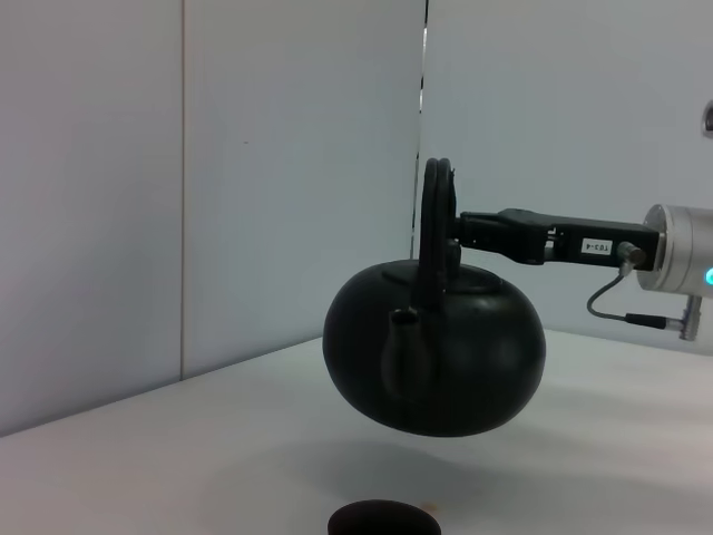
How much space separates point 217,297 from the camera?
63.1cm

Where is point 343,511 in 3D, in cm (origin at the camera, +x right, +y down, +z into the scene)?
(-0.2, 11.7, 33.2)

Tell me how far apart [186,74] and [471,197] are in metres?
0.436

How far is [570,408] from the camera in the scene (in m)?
0.563

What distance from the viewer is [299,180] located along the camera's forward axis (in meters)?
0.706

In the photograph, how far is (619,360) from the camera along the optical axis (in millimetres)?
720

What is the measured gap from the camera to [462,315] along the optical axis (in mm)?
347

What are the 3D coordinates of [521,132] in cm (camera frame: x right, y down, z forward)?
(21.2, -17.0, 83.7)

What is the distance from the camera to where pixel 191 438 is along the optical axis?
1.561 feet

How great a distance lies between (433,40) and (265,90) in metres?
0.334

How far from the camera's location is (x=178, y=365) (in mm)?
603

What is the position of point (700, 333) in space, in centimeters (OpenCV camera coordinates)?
(39.0, 7.1, 76.2)

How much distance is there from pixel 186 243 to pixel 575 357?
1.379 feet

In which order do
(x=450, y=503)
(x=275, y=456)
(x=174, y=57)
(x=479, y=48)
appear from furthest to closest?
1. (x=479, y=48)
2. (x=174, y=57)
3. (x=275, y=456)
4. (x=450, y=503)

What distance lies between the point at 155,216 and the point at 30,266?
4.37 inches

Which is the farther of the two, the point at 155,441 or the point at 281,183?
the point at 281,183

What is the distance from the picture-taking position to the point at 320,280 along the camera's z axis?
2.494 feet

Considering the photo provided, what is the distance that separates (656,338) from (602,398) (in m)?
0.238

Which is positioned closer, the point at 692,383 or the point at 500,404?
the point at 500,404

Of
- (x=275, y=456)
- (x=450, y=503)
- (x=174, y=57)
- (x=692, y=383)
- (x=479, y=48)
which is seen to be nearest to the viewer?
(x=450, y=503)

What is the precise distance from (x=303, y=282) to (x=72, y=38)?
0.342 meters

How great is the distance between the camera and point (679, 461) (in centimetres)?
46.5

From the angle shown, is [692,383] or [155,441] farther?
[692,383]
